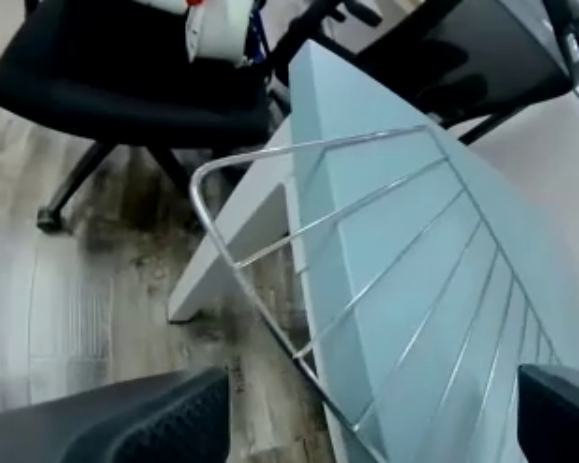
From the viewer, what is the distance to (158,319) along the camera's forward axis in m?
0.744

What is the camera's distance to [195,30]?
1.515ft

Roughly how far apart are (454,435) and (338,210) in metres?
0.125

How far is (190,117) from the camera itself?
51.6cm

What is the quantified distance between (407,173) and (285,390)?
32.86 inches

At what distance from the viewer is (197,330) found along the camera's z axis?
78.8 centimetres

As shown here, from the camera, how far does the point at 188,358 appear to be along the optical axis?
0.742 meters

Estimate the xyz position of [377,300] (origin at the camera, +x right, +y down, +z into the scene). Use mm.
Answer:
(39, 32, 122)

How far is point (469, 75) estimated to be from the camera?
55.0 cm

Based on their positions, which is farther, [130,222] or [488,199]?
[130,222]

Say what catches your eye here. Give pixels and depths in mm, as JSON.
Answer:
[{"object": "rack", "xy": [403, 291], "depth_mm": 136}]

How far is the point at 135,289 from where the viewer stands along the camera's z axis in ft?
2.447

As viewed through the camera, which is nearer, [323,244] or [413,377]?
[413,377]

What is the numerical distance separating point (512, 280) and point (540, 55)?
1.981 ft

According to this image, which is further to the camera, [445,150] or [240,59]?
[240,59]

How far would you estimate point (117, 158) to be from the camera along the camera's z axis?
853mm

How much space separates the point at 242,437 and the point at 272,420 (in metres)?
0.101

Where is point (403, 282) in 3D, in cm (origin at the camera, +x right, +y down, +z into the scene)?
(5.8, 2.7, 13.8)
